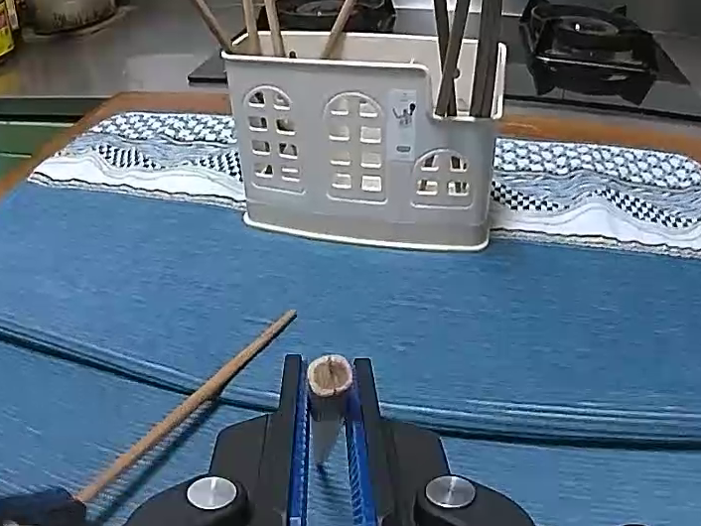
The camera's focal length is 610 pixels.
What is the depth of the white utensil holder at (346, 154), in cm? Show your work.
Physical size ≈ 18.4 cm
Edge pixels: (237, 131), (493, 147)
Size in pixels = √((493 - 237)² + (147 - 131)²) = 256 px
Distance = focal length × physical size / size in pixels = 610 × 18.4 / 256 = 43.8 cm
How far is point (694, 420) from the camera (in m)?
0.28
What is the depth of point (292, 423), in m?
0.10
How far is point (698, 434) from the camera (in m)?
0.28
